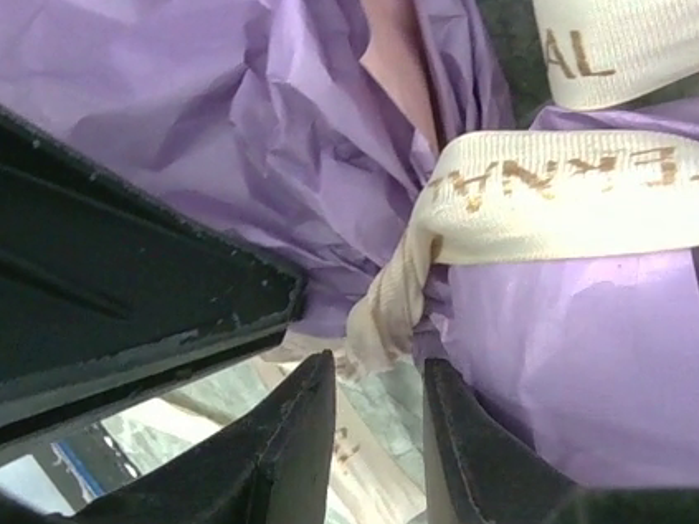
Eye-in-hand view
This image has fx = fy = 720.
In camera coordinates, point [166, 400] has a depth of 345mm.
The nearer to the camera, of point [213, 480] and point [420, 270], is point [213, 480].
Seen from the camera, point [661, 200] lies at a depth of 103mm.
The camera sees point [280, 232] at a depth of 165mm.
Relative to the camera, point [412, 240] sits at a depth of 131mm.
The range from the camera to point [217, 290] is 143mm.
